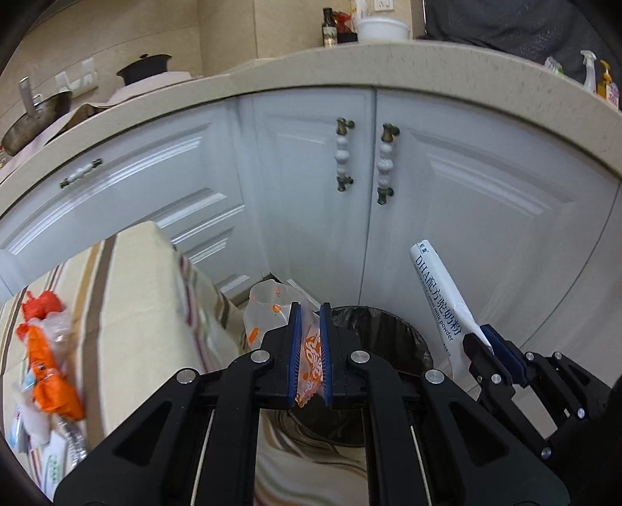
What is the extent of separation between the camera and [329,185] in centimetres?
42.9

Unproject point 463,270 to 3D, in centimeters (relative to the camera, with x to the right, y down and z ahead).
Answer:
(22.1, 2.7, 30.0)

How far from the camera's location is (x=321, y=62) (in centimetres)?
26.7

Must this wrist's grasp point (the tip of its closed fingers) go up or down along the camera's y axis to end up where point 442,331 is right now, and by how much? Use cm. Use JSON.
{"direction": "down", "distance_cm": 2.8}

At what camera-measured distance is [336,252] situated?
517mm

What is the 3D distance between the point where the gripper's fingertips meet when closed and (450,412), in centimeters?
9.2

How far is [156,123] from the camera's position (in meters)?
0.396

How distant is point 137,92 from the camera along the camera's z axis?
38.5cm

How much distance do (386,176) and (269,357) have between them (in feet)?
0.961

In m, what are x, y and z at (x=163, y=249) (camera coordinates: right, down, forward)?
(-0.199, -0.003, 0.277)

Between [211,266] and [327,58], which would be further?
[211,266]

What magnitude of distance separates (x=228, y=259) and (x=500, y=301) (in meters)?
0.725

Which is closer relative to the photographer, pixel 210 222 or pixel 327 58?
pixel 327 58

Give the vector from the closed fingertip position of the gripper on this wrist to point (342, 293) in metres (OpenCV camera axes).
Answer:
(0.076, 0.069, 0.454)

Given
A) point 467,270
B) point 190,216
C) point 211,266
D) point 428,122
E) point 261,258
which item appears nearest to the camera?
point 428,122

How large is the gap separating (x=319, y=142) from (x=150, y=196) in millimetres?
415

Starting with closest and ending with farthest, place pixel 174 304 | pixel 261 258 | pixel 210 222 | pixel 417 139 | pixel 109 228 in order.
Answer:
pixel 174 304, pixel 417 139, pixel 109 228, pixel 210 222, pixel 261 258

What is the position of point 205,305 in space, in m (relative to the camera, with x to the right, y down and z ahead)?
(-0.166, 0.085, 0.344)

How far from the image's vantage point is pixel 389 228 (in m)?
0.376

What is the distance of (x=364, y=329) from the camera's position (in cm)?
45.1

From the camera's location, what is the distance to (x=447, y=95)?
0.612 ft

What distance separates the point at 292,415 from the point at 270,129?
0.555 m

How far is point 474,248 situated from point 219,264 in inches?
27.11

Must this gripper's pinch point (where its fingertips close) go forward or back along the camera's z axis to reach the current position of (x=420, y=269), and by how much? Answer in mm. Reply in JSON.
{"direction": "forward", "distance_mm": 72}

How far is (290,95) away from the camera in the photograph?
0.381 m

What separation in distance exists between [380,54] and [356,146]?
153 mm
